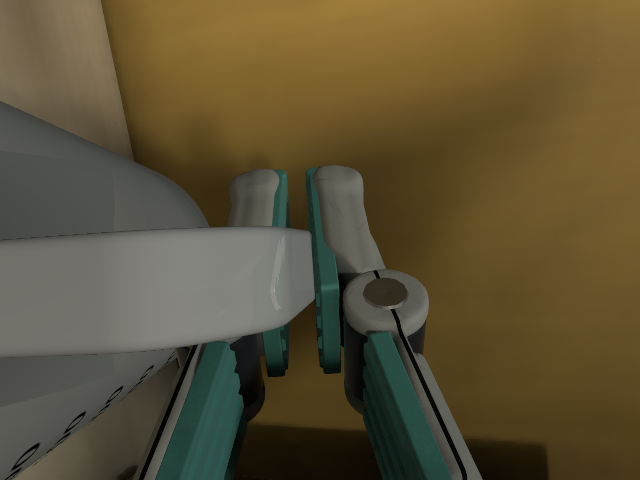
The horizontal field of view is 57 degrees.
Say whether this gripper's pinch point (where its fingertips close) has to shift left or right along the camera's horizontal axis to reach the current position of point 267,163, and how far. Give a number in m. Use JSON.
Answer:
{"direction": "left", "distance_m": 0.028}

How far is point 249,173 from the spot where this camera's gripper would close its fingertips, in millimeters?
20

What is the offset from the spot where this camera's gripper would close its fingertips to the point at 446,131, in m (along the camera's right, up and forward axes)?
(0.074, 0.060, 0.183)

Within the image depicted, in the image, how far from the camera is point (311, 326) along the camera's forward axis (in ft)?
1.251

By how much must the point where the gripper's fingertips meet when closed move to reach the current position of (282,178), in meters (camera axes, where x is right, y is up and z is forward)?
(-0.004, 0.015, 0.001)

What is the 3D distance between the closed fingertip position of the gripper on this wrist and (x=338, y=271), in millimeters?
24

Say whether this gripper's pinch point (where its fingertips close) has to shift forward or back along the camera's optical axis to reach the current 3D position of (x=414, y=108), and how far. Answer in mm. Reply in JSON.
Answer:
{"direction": "forward", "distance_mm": 188}

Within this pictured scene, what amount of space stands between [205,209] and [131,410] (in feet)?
0.466

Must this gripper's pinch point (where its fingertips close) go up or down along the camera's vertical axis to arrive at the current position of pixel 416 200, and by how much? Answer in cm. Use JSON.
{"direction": "up", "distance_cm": 2.3}

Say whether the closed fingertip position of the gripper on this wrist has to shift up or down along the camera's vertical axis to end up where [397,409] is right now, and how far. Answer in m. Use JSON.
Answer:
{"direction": "down", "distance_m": 0.023}

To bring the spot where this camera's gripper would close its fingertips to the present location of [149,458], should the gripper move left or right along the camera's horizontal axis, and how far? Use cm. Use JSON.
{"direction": "left", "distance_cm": 1.8}

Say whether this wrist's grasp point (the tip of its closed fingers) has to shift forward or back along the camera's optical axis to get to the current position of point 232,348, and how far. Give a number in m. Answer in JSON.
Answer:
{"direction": "back", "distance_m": 0.037}

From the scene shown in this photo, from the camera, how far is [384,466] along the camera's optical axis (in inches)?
3.83

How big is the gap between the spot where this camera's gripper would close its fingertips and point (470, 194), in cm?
20.7

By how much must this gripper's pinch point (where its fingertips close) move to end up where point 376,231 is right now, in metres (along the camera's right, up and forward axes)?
(0.038, 0.006, 0.213)

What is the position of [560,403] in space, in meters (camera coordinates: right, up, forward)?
(0.134, -0.091, 0.327)

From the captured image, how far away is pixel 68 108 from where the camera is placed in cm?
36.1

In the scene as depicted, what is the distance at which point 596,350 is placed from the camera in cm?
31.3

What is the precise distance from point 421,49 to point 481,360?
0.583 ft

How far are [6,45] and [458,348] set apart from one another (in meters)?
0.307
